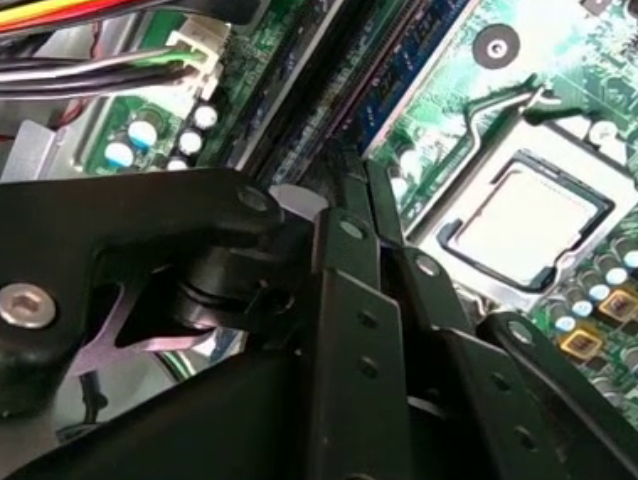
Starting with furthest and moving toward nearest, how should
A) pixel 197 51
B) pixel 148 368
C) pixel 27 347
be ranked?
pixel 148 368 > pixel 197 51 > pixel 27 347

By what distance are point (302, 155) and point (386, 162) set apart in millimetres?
24

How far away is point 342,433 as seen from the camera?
0.073 meters

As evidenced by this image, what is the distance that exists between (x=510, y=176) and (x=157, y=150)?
0.099m

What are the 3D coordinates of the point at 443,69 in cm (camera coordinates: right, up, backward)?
(3.3, 4.5, -17.6)

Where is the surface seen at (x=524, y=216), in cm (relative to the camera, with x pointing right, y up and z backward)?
(5.9, 0.7, -19.4)

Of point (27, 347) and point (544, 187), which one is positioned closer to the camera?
point (27, 347)

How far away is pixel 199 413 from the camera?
0.251ft

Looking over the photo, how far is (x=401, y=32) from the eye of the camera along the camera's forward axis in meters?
0.166

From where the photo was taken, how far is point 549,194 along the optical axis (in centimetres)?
19.0

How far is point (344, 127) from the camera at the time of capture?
0.181 m

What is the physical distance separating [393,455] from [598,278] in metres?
0.152

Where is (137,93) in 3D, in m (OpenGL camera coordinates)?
(-0.040, 0.032, -0.144)

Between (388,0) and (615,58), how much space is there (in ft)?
0.204

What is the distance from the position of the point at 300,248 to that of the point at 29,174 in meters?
0.116

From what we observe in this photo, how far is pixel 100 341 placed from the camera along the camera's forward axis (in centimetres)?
10.6

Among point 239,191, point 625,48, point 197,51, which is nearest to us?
point 239,191

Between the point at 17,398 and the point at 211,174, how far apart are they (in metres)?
0.056

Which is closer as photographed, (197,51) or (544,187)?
(197,51)

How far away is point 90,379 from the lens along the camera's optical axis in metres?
0.253

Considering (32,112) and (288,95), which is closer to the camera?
(288,95)

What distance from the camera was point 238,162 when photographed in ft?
0.551

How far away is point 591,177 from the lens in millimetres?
187
